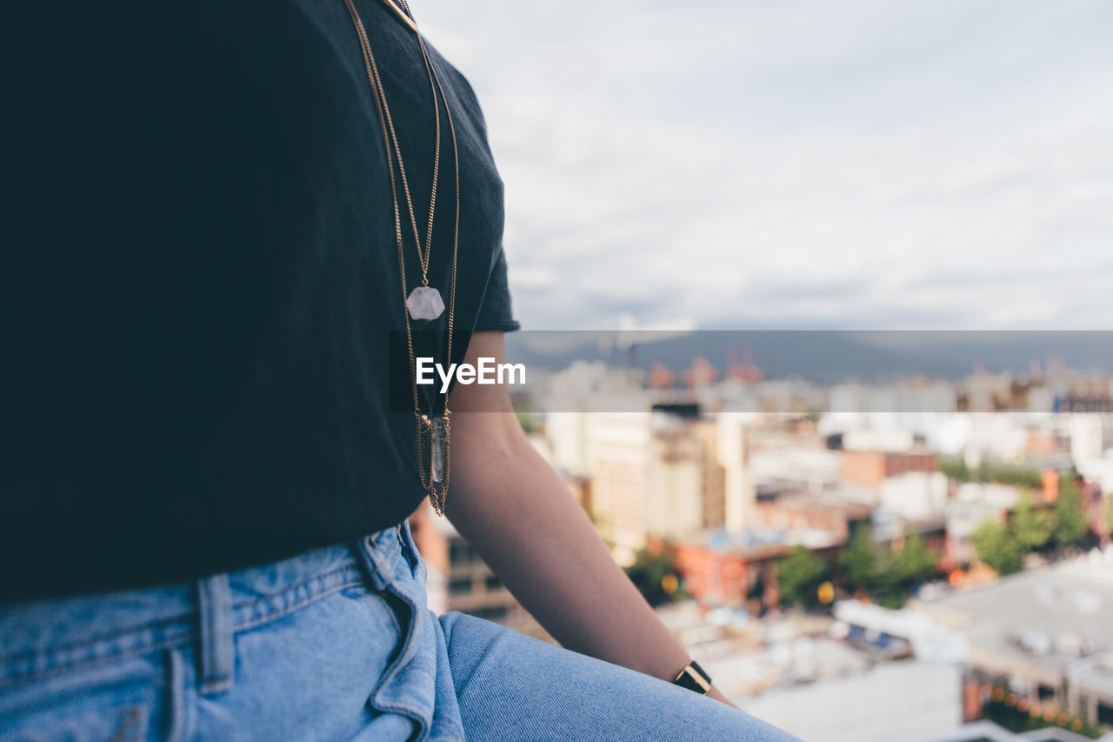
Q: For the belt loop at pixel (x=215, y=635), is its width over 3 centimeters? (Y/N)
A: N.
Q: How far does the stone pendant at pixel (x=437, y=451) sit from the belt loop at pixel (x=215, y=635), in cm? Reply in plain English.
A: Straight-line distance, the belt loop at pixel (x=215, y=635) to the stone pendant at pixel (x=437, y=451): 20.4 centimeters.
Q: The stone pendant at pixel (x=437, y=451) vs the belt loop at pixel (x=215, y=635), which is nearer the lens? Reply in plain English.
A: Between the stone pendant at pixel (x=437, y=451) and the belt loop at pixel (x=215, y=635), the lens is nearest to the belt loop.
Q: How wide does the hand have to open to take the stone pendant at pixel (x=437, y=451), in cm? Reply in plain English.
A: The estimated width of the stone pendant at pixel (x=437, y=451) is 0.9 centimeters.
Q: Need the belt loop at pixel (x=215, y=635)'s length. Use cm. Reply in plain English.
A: Tip to tip, the belt loop at pixel (x=215, y=635) measures about 5.1 centimeters.
